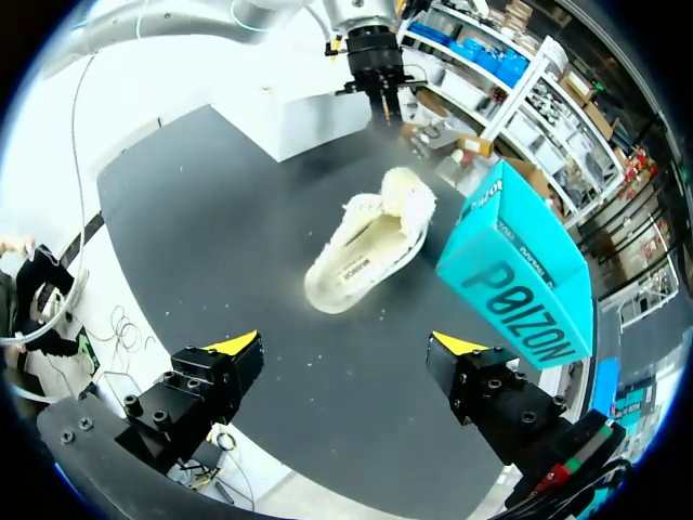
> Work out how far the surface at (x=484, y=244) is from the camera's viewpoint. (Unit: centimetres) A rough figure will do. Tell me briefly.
29 cm.
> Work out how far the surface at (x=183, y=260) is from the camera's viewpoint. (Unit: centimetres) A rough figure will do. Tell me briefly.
29 cm.
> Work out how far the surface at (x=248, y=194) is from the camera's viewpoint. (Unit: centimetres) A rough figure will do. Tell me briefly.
37 cm.
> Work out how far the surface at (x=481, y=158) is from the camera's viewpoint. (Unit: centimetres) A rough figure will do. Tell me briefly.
164 cm.
